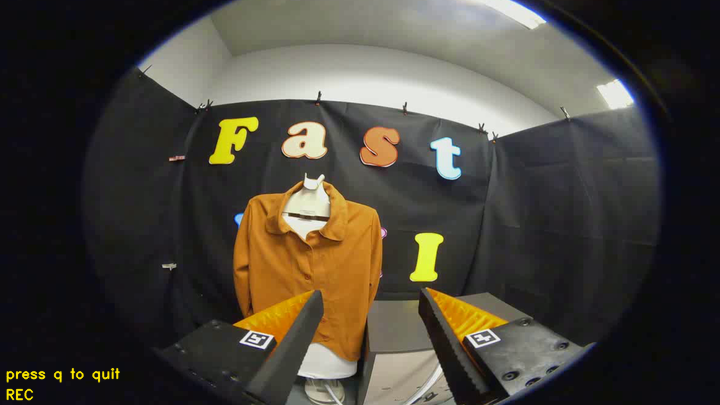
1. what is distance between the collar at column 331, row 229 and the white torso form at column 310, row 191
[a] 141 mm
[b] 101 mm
a
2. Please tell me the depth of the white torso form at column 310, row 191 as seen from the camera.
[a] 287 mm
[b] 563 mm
b
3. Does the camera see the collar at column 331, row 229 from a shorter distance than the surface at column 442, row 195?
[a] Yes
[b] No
a
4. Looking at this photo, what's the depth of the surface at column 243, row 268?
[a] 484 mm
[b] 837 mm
a
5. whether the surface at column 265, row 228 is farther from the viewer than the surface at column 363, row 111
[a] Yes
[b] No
b
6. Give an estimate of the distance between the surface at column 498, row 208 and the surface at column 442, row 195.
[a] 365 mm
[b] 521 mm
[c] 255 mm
a
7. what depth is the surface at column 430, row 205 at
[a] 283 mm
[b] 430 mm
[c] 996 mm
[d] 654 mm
c
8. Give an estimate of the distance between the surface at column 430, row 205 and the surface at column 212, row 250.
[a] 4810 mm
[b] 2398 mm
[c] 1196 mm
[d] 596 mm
c
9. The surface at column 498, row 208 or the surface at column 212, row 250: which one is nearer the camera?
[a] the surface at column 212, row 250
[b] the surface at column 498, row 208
a
